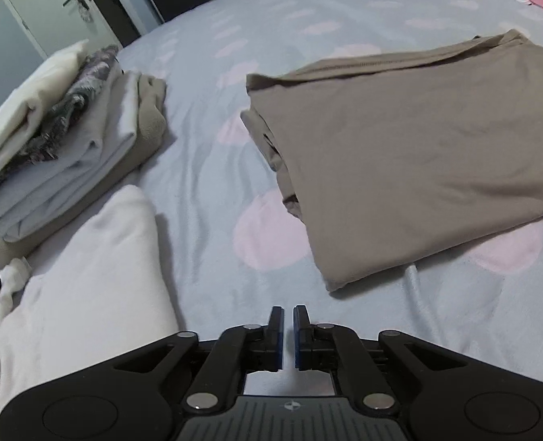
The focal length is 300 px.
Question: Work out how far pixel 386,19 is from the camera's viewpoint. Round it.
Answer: roughly 41 cm

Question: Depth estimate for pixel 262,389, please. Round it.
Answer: roughly 16 cm

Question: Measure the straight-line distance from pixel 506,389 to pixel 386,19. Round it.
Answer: roughly 56 cm

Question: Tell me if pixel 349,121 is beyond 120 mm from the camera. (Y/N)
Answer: Y

